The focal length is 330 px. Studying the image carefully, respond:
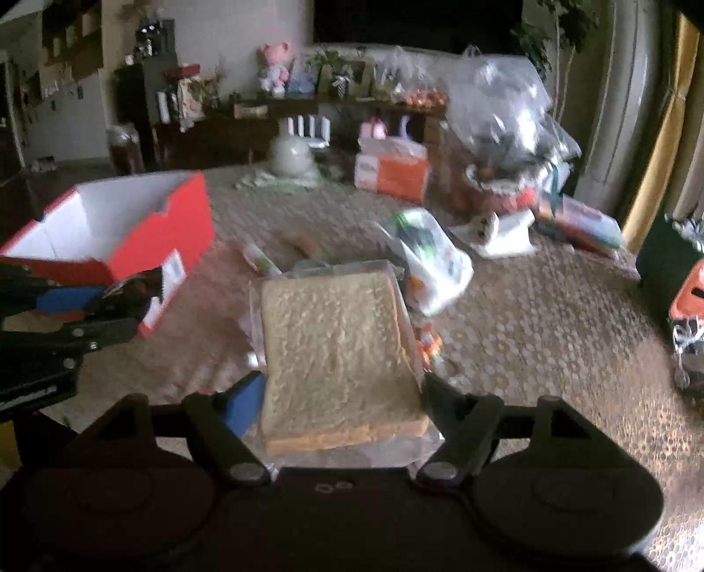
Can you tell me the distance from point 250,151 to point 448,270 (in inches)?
79.10

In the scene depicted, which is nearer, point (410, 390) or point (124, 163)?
point (410, 390)

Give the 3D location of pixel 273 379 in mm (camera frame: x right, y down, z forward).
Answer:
(-33, 36, 146)

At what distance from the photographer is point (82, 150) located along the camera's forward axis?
92.11 inches

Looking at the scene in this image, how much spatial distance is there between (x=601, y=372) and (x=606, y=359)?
3.0cm

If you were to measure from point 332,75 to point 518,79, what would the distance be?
167.4 cm

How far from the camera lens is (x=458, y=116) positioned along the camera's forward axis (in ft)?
1.505

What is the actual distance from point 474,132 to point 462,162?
0.081 meters

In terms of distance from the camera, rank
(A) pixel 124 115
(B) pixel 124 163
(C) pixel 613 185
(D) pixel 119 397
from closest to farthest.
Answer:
(D) pixel 119 397, (B) pixel 124 163, (C) pixel 613 185, (A) pixel 124 115

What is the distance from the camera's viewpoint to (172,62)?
1827 millimetres

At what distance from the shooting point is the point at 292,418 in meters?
0.133

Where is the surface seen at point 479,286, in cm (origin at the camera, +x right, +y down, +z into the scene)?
(17.3, -1.8, 40.0)

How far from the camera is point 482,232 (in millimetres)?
450

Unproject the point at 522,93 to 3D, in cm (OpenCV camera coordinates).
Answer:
(26.9, -31.3, 37.1)

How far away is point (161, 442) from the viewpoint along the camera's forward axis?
0.225 m

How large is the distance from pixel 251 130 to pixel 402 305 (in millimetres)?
2073

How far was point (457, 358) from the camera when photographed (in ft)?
1.030

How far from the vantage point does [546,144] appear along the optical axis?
416 millimetres

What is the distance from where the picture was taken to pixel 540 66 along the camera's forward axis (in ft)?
3.612

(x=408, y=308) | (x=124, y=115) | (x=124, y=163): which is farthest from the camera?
(x=124, y=115)

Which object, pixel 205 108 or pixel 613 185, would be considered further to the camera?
pixel 205 108

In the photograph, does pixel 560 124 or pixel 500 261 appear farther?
pixel 560 124

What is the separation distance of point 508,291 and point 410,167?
281 millimetres
